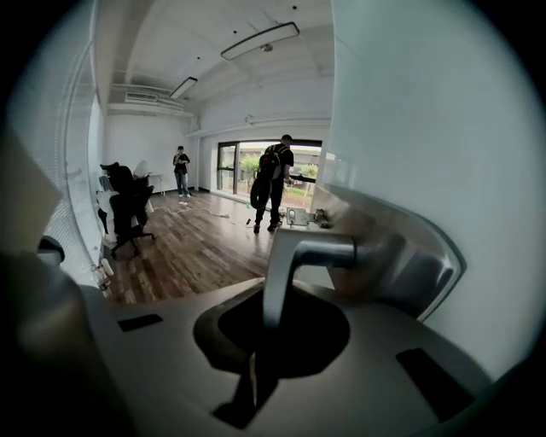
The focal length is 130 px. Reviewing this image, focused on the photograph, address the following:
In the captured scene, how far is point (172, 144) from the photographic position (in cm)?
348.6

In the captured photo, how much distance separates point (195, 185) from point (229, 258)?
4232 millimetres

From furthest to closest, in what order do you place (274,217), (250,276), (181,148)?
(181,148) > (274,217) > (250,276)

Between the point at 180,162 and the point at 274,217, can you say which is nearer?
the point at 274,217

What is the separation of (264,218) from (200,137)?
3.860 metres

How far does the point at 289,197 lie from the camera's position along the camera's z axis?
315.4 centimetres

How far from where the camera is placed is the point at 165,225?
1.923 m

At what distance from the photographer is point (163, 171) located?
355.5cm

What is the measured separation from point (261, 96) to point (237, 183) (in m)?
2.549

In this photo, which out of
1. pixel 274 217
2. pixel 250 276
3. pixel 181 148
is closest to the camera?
pixel 250 276

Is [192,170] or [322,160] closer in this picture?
[322,160]

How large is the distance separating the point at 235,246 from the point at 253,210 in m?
1.563

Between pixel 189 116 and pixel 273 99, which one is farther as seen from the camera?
pixel 189 116

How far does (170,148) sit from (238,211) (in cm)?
356.5

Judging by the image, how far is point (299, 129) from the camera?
2373mm

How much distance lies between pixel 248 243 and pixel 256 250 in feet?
0.638

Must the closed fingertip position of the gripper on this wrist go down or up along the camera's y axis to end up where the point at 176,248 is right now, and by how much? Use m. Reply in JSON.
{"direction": "down", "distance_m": 0.386}

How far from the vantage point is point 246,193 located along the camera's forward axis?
156.20 inches

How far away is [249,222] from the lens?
2.464 m

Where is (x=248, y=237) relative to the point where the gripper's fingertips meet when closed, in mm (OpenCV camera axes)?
(-385, 290, 1892)

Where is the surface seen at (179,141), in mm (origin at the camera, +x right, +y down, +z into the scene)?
(-3337, -2659, 3610)

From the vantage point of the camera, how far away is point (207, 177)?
4.226m

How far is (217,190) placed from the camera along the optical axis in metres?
4.330

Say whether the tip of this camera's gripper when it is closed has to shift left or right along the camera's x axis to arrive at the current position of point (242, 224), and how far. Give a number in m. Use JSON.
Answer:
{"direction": "left", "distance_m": 0.573}

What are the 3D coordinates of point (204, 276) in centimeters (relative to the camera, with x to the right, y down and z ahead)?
(-71.5, 63.1, 116.9)

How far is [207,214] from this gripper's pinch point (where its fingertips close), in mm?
2873

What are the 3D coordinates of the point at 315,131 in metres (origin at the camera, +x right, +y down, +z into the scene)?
(0.827, -1.689, 2.229)
